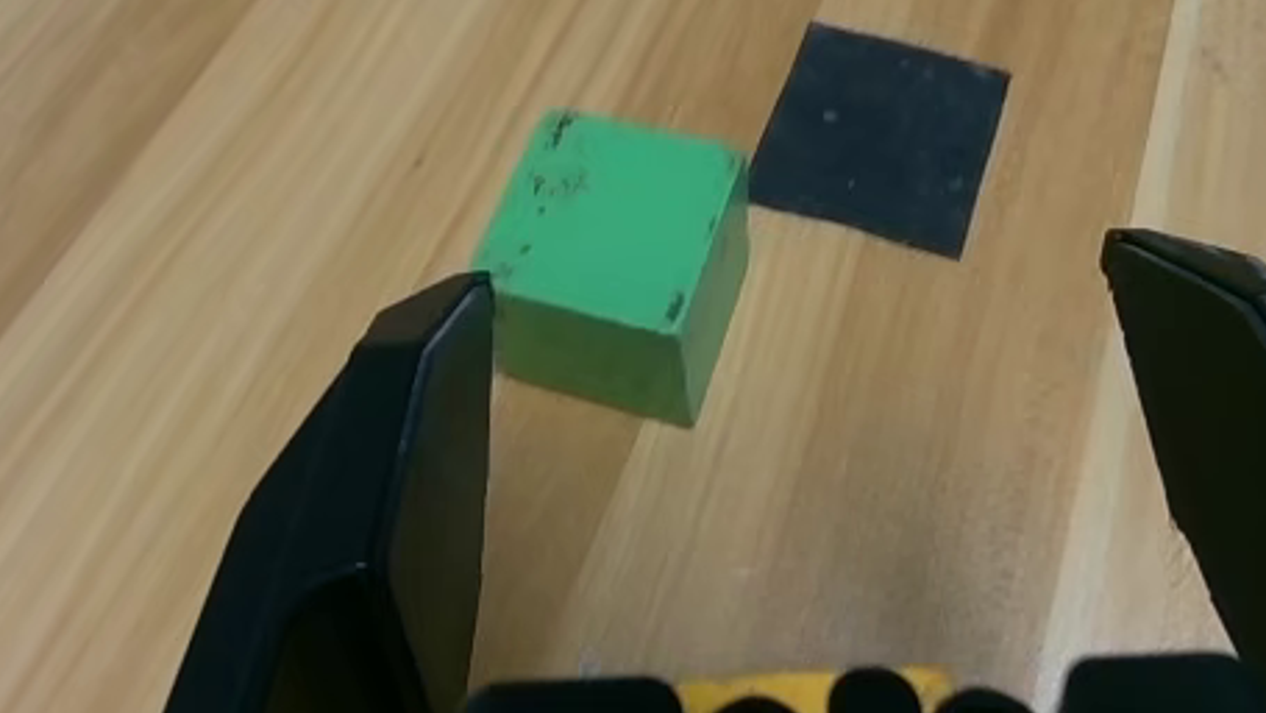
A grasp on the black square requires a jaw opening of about 0.048 m.
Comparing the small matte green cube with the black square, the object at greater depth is the black square.
